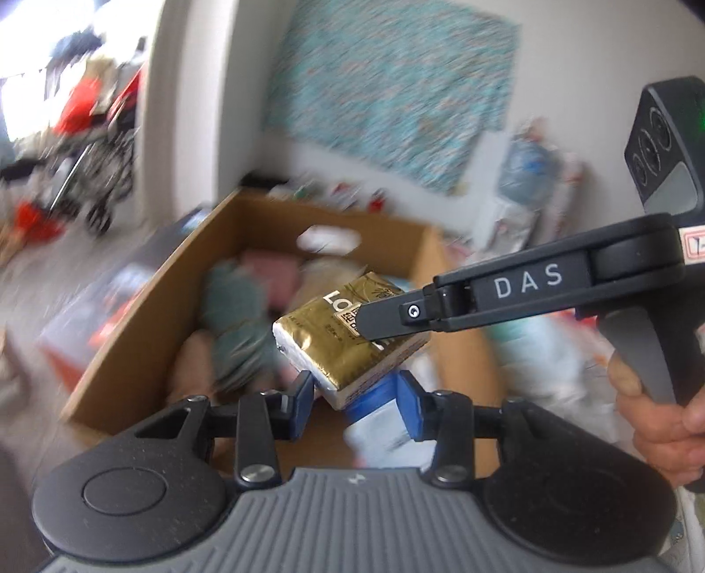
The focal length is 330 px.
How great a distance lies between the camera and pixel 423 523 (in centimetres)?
4.9

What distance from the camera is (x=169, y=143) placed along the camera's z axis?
134.0 centimetres

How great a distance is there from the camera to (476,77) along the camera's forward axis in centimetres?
146.7

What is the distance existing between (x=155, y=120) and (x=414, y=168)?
1477 millimetres

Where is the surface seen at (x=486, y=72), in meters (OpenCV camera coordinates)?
(0.747, -1.331, 1.439)

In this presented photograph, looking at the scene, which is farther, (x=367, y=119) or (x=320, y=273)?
(x=367, y=119)

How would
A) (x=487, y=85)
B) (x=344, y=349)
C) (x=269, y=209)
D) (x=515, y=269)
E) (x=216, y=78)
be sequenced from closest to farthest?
(x=515, y=269)
(x=344, y=349)
(x=269, y=209)
(x=216, y=78)
(x=487, y=85)

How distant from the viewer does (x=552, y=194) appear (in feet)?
5.51

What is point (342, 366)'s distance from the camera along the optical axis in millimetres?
134

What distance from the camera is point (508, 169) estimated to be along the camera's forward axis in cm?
163.7

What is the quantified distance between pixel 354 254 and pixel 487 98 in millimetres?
1748

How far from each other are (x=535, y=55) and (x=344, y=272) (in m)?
1.97

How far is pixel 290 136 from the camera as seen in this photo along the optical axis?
1.78 meters

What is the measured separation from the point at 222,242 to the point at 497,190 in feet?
5.95

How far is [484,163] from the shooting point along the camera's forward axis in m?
1.77

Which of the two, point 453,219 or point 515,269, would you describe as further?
point 453,219

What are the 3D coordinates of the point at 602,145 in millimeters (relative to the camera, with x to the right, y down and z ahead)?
(1585, -1031, 1492)
